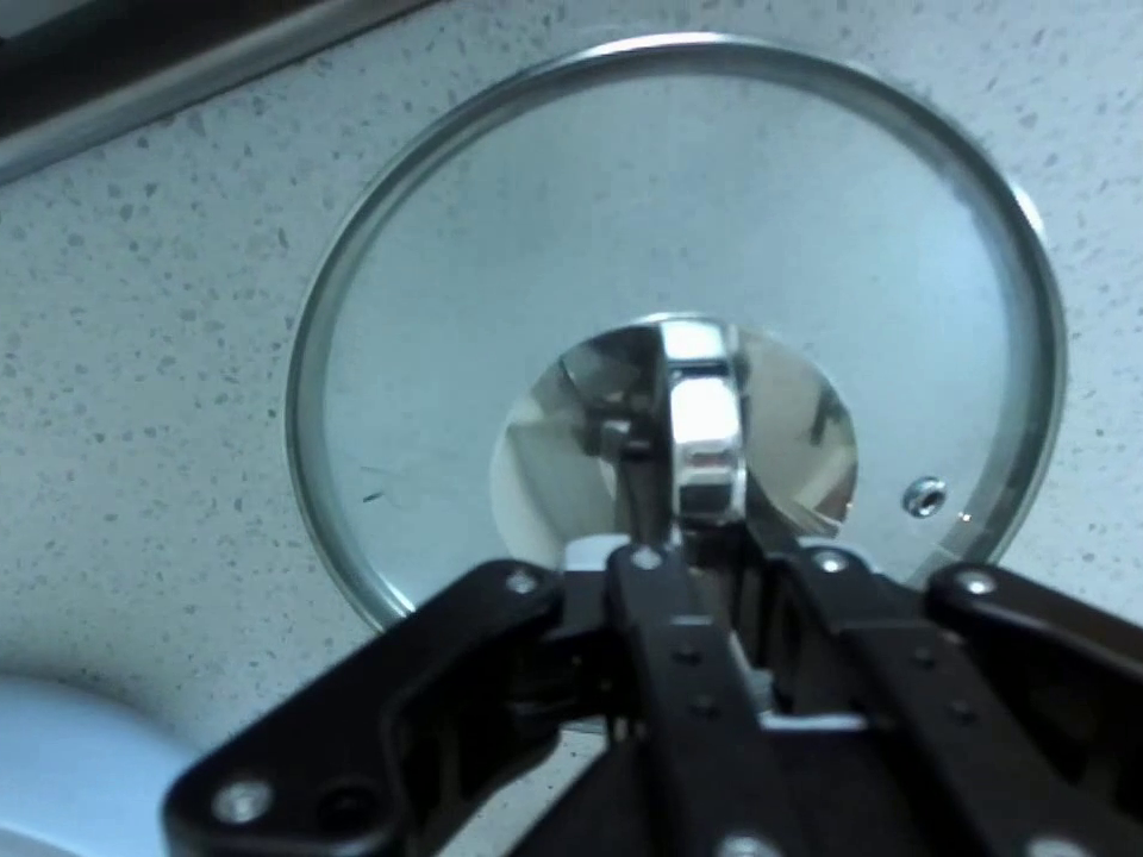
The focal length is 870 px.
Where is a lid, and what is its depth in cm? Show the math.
Location: (687, 174)
Endpoints: (296, 347), (1054, 286)
Size in pixels = √((1054 - 296)² + (347 - 286)²) = 760 px
Physical size ≈ 19.6 cm
Distance = focal length · physical size / size in pixels = 870 · 19.6 / 760 = 22.4 cm
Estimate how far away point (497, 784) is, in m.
0.12
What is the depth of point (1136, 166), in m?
0.21
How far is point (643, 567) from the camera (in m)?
0.12
